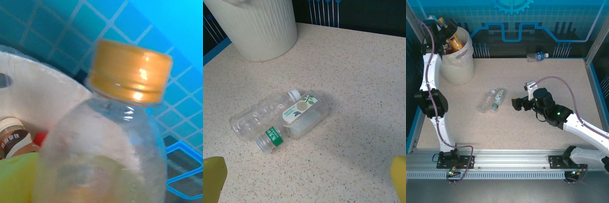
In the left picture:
> Looking down the gripper's axis, how far ahead of the tips is the tall cream-white plastic bin seen at (36, 91)? [inches]
4.5 inches.
> I need to line up with the tall cream-white plastic bin seen at (36, 91). How far sideways? [inches]
Left: 4.2 inches.
